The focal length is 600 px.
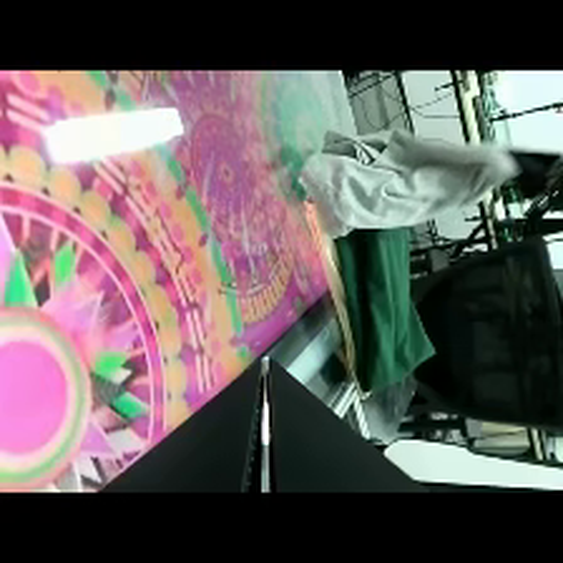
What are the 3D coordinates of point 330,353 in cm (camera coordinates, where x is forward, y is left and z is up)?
(86.4, -9.7, -8.9)

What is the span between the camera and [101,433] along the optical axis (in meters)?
0.481

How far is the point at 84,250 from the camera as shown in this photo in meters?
0.493

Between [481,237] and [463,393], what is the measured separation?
1062 mm

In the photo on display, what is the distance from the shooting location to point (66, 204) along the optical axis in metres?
0.483

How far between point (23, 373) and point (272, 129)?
0.528 m

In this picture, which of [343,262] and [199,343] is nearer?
[199,343]

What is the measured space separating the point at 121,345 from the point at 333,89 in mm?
727

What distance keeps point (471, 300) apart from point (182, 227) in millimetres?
1183

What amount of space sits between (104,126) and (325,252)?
1.304ft

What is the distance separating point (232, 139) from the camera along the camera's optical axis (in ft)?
2.398

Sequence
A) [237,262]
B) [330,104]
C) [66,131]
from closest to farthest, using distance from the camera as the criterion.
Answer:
1. [66,131]
2. [237,262]
3. [330,104]

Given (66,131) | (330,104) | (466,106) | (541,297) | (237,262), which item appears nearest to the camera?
(66,131)

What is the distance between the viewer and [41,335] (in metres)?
0.443

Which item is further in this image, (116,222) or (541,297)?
(541,297)

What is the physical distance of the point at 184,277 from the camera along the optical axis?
60.7cm

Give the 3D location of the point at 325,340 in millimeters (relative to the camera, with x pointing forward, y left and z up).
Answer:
(850, -89, -70)

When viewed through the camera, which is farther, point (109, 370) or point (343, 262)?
point (343, 262)

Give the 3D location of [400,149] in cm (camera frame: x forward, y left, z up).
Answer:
(78.4, -18.0, 18.4)

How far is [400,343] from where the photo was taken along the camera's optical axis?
0.933 m

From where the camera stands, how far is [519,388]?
5.022 ft

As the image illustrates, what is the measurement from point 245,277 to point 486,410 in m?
1.119

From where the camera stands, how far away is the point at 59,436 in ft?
1.456
